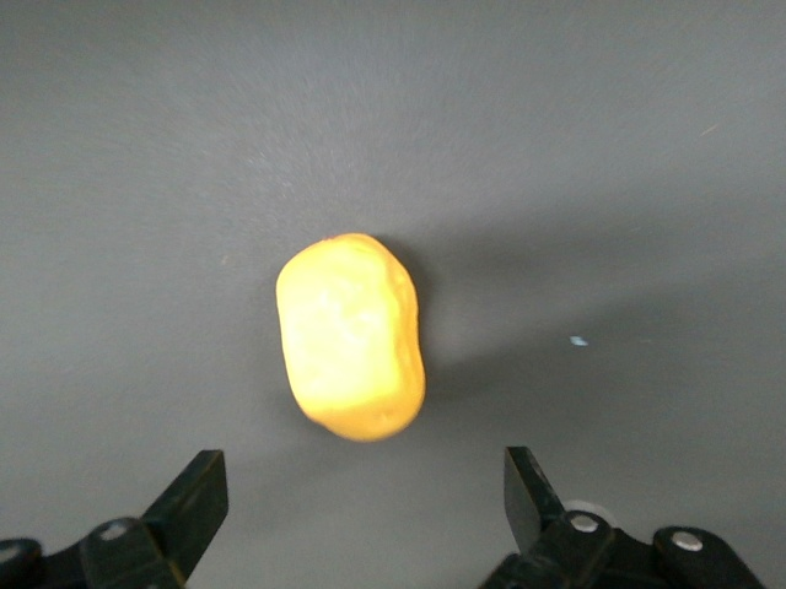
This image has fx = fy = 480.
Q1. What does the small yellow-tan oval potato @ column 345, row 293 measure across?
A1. 5.7 cm

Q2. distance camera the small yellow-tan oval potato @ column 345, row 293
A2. 19.1 cm

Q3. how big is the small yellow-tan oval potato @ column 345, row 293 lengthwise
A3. 8.9 cm

